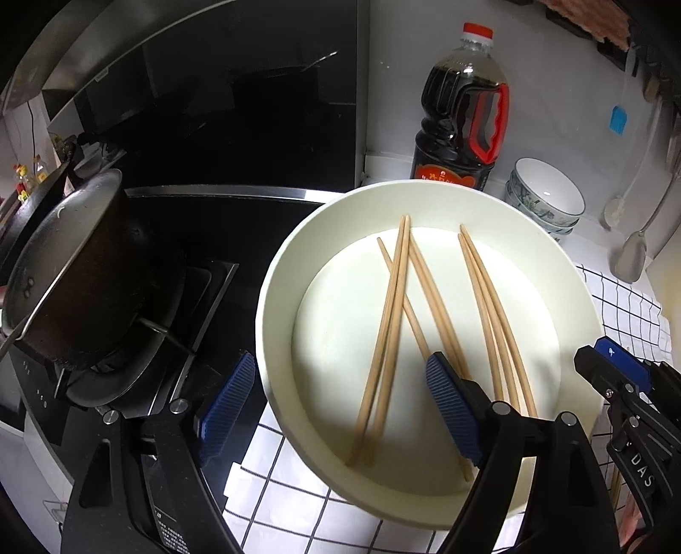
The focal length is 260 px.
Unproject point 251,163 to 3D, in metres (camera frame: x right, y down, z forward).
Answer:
(-0.128, -0.174, 0.331)

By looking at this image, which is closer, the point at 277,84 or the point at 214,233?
the point at 277,84

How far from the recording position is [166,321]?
7.44 inches

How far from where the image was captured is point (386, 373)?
184 millimetres

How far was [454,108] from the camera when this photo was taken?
0.196 meters

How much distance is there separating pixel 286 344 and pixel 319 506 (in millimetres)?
134

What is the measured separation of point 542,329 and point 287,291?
0.250 meters

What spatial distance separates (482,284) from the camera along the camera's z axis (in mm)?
230

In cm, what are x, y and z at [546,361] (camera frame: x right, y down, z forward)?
(19.9, 7.4, 18.7)

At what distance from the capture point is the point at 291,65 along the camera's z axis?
0.208 m

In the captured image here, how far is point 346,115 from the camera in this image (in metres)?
0.253

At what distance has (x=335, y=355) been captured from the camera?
0.200m

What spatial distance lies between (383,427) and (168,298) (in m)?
0.213

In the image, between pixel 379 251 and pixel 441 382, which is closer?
pixel 441 382

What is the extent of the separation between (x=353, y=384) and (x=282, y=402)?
0.216 ft

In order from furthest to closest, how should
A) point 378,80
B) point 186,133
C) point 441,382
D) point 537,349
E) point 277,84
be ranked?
point 186,133 → point 378,80 → point 277,84 → point 537,349 → point 441,382

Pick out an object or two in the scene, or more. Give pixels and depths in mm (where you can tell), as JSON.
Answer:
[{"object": "cream plate", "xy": [430, 205], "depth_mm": 258}, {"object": "pot", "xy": [72, 273]}]

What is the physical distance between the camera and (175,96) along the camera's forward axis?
0.246 metres
